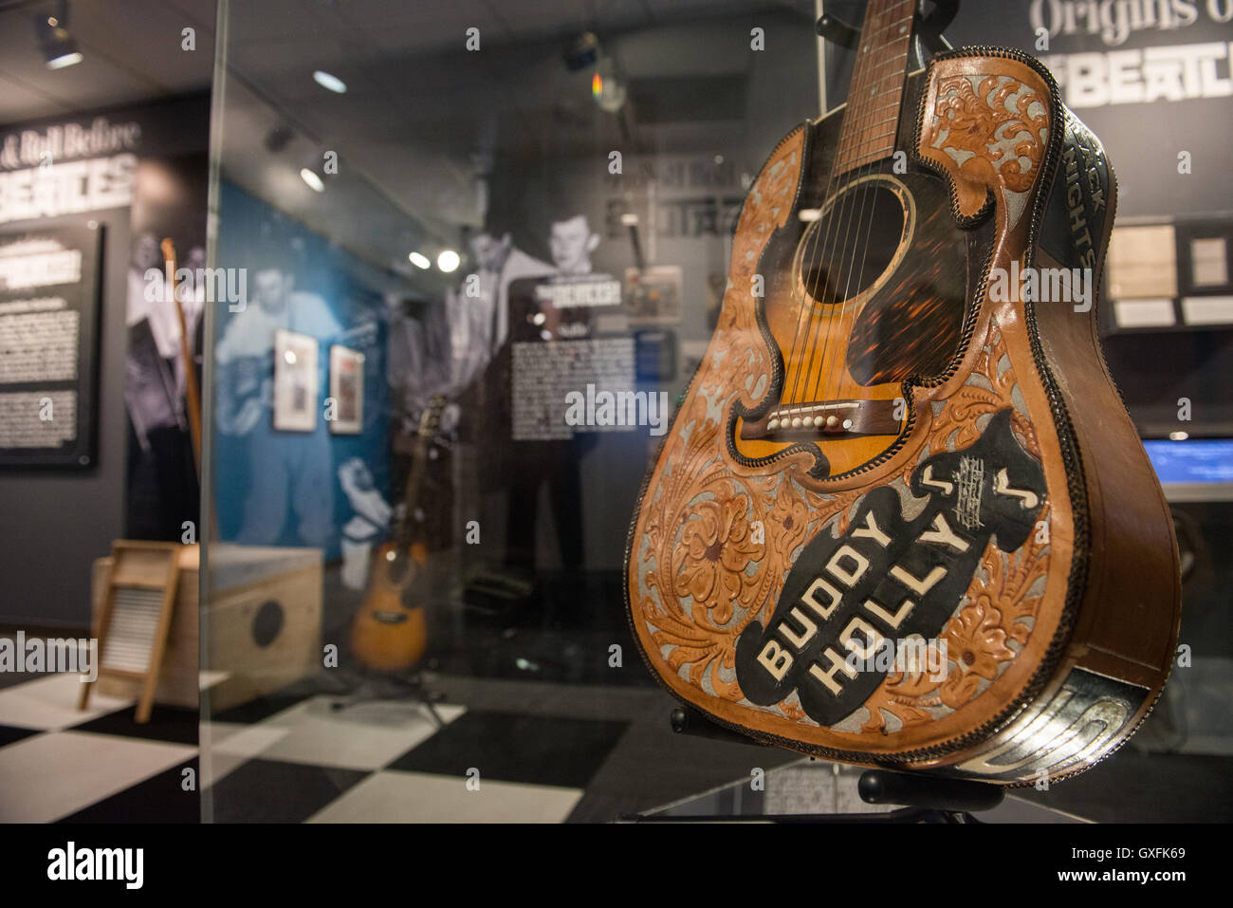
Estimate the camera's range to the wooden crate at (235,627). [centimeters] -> 227.9 cm
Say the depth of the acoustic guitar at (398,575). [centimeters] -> 258.6 cm
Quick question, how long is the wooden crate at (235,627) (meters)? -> 0.832 m
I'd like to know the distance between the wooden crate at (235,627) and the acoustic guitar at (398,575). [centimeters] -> 54.2 cm
